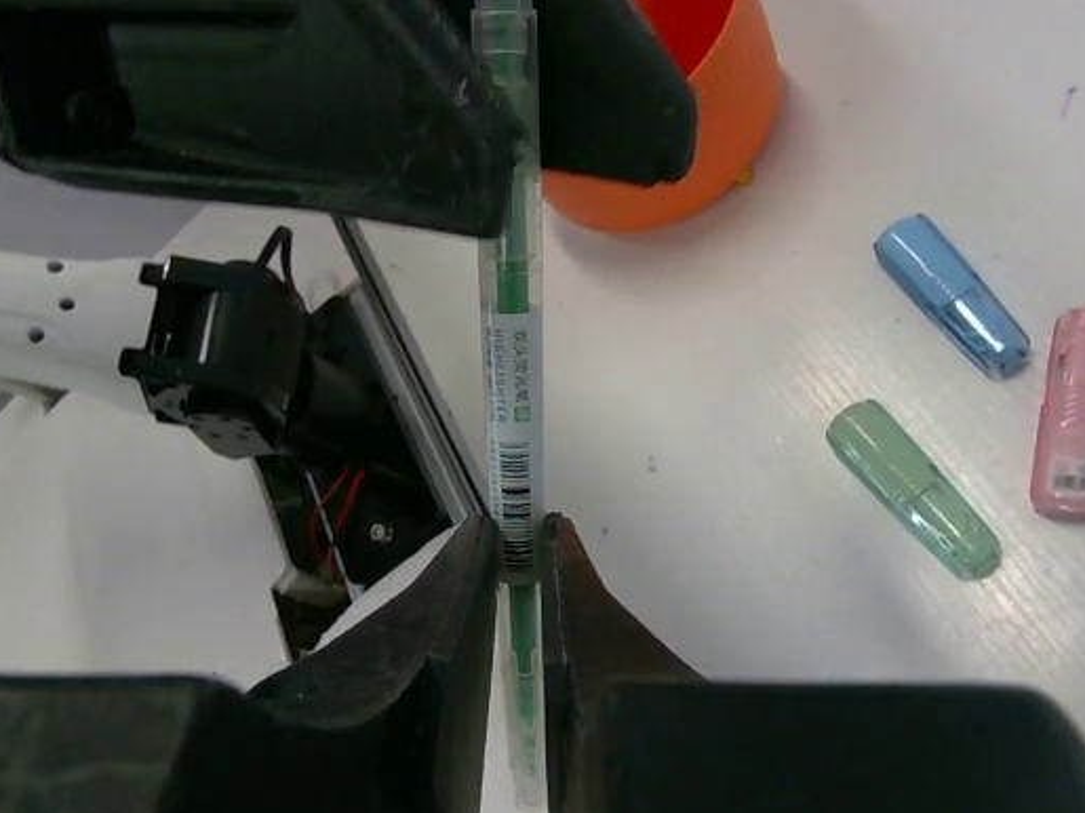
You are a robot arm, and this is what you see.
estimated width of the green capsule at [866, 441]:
2.5 centimetres
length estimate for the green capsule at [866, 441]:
8.6 centimetres
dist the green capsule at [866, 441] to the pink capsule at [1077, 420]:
7.7 centimetres
